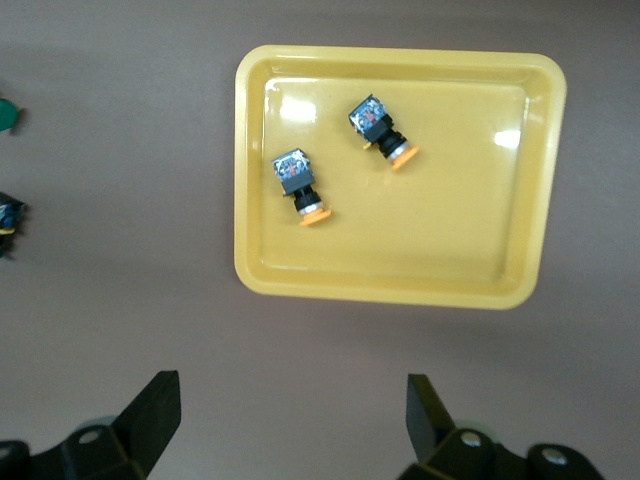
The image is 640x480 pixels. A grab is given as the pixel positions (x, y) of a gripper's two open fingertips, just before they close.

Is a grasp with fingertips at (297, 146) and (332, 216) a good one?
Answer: Yes

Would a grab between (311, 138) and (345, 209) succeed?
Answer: No

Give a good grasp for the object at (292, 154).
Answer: [[280, 197], [325, 177]]

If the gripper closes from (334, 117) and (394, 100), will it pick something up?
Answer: Yes

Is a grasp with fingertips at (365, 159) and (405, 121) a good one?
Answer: Yes

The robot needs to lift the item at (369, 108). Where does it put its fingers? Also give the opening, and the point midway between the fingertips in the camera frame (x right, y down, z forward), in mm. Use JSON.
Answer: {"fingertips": [[361, 151], [400, 119]], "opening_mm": 55, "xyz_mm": [65, -119, 433]}

